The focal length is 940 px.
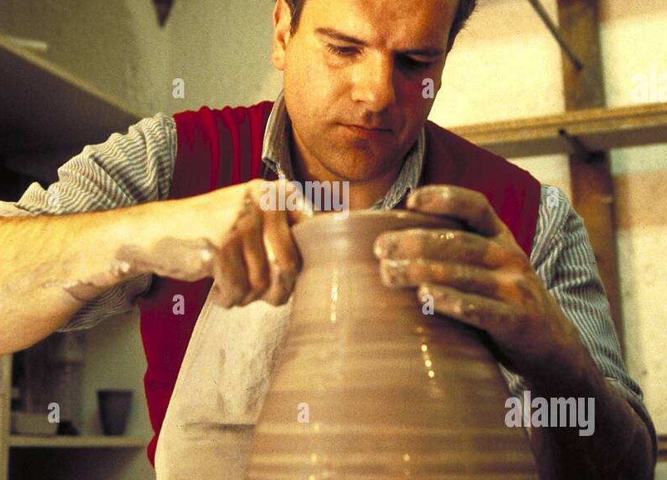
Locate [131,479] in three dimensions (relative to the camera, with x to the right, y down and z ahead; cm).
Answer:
(-65, 77, 299)

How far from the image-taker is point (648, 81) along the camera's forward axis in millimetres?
2885

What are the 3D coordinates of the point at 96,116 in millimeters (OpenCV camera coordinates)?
(-767, -400, 3003)

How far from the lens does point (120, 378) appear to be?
325 centimetres

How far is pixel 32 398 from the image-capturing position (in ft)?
9.36

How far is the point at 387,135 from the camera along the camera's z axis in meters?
1.30

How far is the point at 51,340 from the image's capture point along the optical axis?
9.84 ft

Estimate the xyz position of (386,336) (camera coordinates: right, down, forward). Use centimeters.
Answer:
(4, 7, 67)

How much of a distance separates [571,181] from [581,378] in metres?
2.02

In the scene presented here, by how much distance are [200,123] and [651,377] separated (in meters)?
1.85

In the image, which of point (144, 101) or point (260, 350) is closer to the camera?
point (260, 350)

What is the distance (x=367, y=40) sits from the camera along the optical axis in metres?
1.25

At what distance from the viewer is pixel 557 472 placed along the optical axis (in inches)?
41.1

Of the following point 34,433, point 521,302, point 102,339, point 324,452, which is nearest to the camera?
point 324,452

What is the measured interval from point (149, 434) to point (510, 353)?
101 inches

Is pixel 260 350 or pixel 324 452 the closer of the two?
pixel 324 452

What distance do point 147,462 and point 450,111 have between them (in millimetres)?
1511

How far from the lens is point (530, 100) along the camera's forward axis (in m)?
3.00

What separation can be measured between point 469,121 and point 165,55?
129cm

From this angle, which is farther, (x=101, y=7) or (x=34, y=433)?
(x=101, y=7)

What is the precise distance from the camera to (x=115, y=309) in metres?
1.33

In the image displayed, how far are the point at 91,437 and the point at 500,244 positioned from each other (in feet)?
7.66

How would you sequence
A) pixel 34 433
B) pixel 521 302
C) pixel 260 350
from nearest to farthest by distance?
pixel 521 302, pixel 260 350, pixel 34 433
